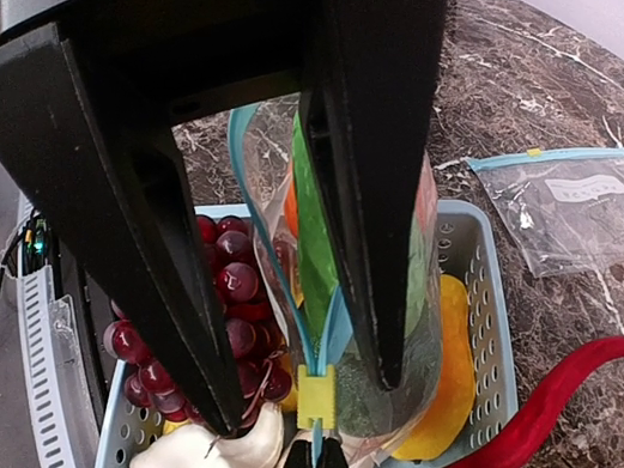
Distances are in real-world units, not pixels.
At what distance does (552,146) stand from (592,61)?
22.9 centimetres

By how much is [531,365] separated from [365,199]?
0.259m

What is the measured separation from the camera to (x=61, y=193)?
52 mm

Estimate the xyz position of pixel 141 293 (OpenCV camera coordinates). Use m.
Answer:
(-0.027, 0.009, 0.060)

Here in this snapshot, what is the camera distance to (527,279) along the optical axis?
0.947ft

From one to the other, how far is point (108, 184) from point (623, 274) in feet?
1.197

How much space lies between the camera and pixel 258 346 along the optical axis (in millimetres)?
199

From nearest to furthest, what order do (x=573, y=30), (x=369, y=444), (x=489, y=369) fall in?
1. (x=369, y=444)
2. (x=489, y=369)
3. (x=573, y=30)

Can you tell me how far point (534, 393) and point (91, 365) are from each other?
31.8 cm

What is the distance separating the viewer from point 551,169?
34.3 centimetres

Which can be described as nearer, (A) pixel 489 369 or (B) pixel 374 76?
(B) pixel 374 76

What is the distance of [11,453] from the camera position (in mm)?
254

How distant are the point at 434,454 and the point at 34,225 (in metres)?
0.463

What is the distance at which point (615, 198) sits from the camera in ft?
0.976

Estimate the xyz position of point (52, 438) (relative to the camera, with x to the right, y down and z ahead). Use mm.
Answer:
(-213, 165, 260)

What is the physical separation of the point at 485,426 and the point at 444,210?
4.97 inches

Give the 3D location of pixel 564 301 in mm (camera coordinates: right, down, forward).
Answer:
(195, 50, 272)

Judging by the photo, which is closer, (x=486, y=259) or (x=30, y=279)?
(x=486, y=259)

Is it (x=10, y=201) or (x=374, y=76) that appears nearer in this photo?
(x=374, y=76)

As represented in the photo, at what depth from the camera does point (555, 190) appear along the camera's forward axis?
31.7 cm

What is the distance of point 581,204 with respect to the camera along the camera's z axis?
0.304 m

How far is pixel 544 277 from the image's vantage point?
0.288 metres

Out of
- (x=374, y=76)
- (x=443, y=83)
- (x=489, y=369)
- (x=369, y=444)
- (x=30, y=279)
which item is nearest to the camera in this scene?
(x=374, y=76)
